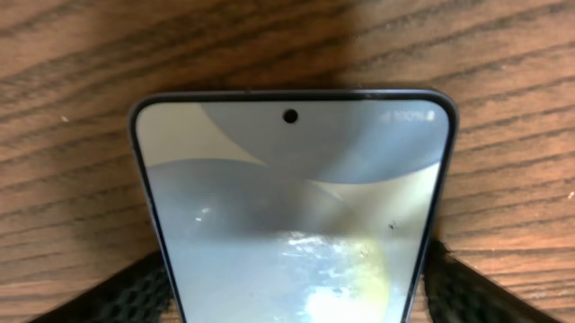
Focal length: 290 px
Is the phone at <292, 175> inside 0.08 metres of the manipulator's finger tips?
Yes.

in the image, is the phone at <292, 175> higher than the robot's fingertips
Yes.

